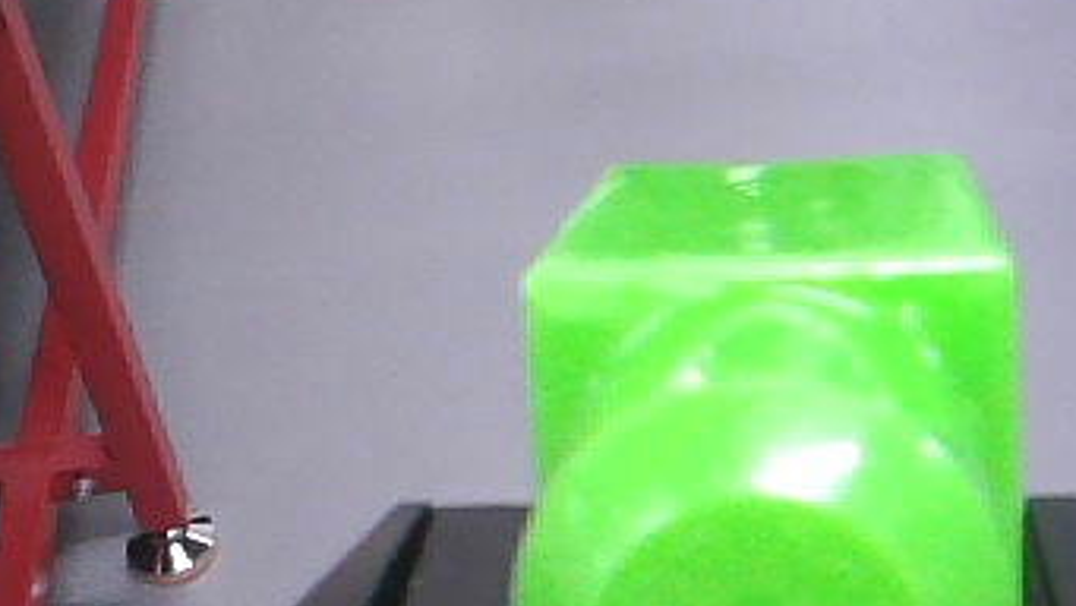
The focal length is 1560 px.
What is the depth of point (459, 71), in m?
2.056
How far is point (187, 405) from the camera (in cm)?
159.0
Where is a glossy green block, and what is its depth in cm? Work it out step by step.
Pixel: (771, 576)
Edges: (519, 572), (1020, 572)
Apparent span = 1020 - 519 = 501 px
True span ≈ 2.8 cm
Distance = focal length * true span / apparent span = 1560 * 2.8 / 501 = 8.7 cm
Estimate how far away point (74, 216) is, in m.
1.192
